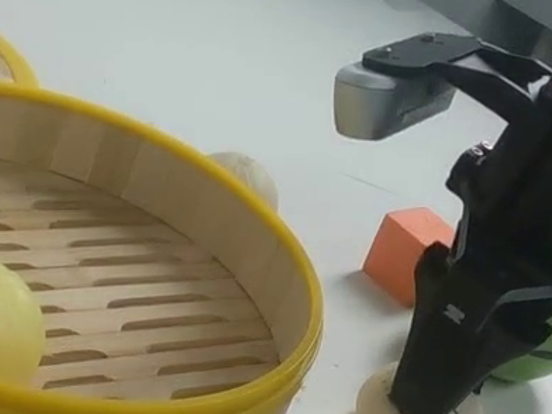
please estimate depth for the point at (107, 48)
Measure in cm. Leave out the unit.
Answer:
82.2
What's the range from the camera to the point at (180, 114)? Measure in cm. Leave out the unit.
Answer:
77.5
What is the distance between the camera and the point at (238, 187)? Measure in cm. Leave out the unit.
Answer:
55.4
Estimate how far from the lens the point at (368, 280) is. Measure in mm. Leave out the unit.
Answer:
671
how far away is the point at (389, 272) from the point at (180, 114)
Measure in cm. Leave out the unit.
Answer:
18.7
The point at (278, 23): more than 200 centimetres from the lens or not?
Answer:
no
